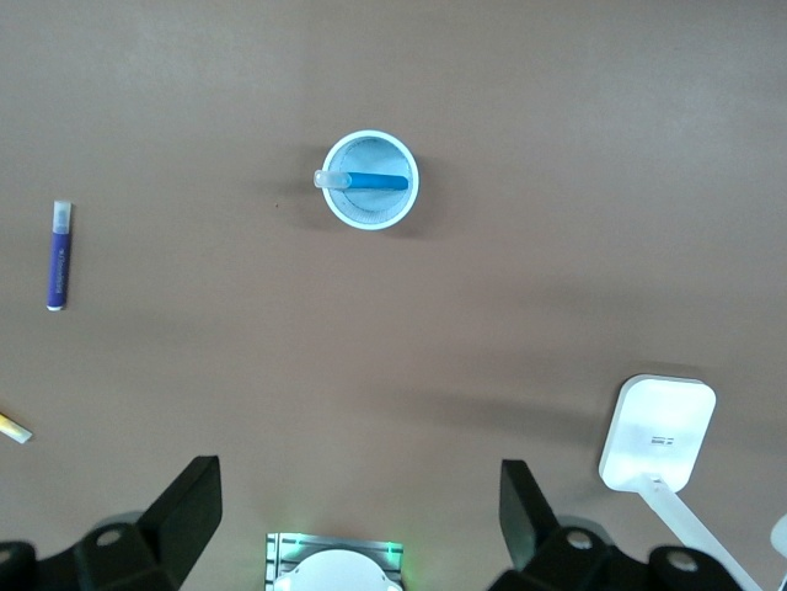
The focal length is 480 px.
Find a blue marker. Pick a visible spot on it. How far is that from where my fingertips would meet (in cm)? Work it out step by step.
Where the fingertips would meet: at (365, 470), depth ≈ 16.4 cm
Blue marker: at (62, 221), depth ≈ 53.4 cm
Ahead = object depth - fingertip depth = 53.4 - 16.4 = 37.0 cm
Right of the fingertips ≈ -36.8 cm
Down from the fingertips ≈ -14.6 cm
Distance = √(ahead² + right² + down²) = √(37.0² + (-36.8)² + (-14.6)²) = 54.2 cm
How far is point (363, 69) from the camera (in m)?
0.500
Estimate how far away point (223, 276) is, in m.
0.563
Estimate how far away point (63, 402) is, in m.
0.608
